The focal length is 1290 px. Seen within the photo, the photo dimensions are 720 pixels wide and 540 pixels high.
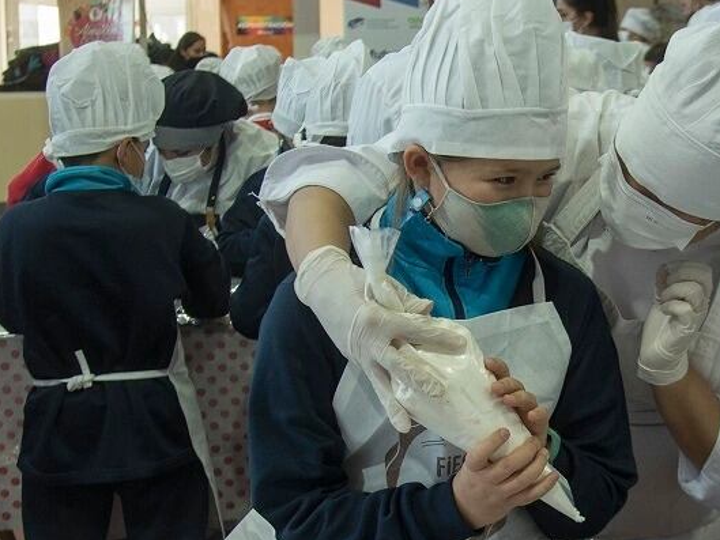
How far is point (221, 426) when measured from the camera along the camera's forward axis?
12.2 feet

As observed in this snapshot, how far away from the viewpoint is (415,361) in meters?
1.52

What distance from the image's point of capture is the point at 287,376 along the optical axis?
5.61 feet

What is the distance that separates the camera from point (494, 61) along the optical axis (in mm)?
1651

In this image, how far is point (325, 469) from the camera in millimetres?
1717

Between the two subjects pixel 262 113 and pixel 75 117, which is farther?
pixel 262 113

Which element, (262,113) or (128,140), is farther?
(262,113)

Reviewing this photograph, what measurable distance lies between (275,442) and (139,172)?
188 cm

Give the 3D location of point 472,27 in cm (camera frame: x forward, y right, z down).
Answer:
(167, 15, -31)

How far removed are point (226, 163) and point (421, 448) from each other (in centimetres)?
307

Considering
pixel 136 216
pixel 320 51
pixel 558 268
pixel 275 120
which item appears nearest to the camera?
pixel 558 268

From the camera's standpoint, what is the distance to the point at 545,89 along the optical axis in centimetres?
167

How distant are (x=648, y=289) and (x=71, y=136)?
1.70 m

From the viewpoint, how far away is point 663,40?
737 cm

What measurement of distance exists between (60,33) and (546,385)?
10657 mm

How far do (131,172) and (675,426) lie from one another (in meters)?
1.87

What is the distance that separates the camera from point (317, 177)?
1.96 meters

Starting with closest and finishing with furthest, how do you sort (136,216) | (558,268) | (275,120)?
1. (558,268)
2. (136,216)
3. (275,120)

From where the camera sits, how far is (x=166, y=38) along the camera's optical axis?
38.7 feet

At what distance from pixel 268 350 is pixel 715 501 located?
778 mm

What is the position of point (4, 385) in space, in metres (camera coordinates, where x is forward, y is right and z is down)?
(3.56, -0.95, 0.31)

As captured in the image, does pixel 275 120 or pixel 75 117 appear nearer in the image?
pixel 75 117

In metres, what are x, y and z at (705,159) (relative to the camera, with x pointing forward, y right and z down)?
(1.71, 0.46, -0.15)
